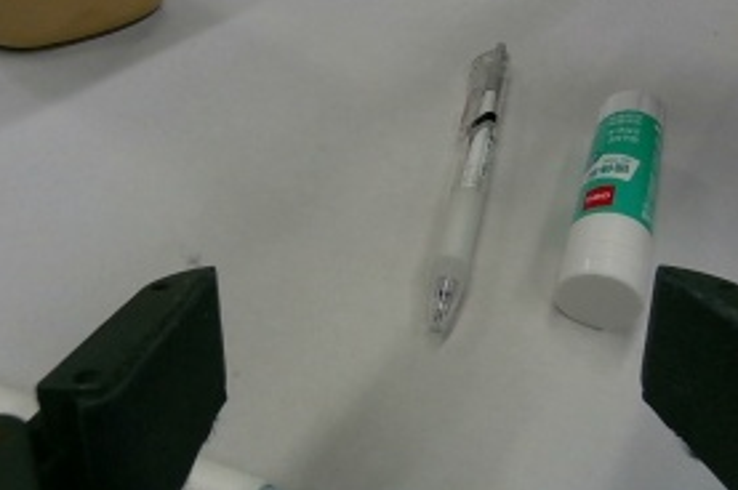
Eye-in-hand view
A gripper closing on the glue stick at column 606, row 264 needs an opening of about 2.2 centimetres.
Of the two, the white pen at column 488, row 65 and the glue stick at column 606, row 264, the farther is the white pen.
